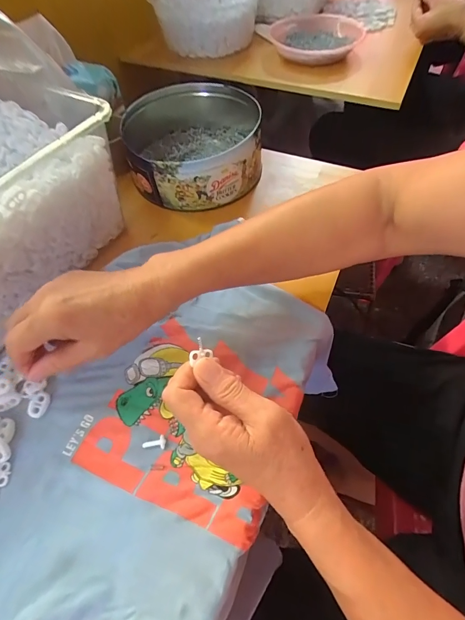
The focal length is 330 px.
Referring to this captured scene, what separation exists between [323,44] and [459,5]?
24.2 cm

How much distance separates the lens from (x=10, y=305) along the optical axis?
32.7 cm

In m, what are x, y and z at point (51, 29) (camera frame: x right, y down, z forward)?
(-0.259, -0.403, 0.476)

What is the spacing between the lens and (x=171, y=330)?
1.136ft

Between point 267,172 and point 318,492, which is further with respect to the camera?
point 267,172

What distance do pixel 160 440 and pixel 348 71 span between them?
0.80 m

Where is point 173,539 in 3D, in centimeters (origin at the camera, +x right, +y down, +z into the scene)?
(-4.4, 17.2, 24.8)

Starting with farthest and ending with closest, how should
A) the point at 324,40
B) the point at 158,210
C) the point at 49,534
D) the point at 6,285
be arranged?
the point at 324,40 > the point at 158,210 > the point at 6,285 > the point at 49,534

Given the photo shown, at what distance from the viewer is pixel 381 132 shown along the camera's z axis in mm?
671

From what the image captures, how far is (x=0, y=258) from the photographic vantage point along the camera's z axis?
29.3 centimetres

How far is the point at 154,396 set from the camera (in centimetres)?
30.9

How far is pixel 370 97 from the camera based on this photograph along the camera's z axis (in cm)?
59.9

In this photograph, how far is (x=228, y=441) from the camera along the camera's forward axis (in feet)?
0.71

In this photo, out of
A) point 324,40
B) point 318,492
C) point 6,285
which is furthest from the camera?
point 324,40

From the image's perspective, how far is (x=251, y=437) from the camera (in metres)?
0.22

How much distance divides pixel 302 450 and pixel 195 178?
324 mm

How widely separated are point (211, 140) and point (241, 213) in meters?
0.16

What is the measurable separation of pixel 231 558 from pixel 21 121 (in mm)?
474

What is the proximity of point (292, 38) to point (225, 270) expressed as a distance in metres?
0.73

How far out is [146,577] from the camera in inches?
9.35

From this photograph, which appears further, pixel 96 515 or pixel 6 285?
pixel 6 285

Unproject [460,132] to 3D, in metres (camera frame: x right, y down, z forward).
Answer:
(0.476, -0.371, 0.691)

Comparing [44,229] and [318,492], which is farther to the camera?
[44,229]
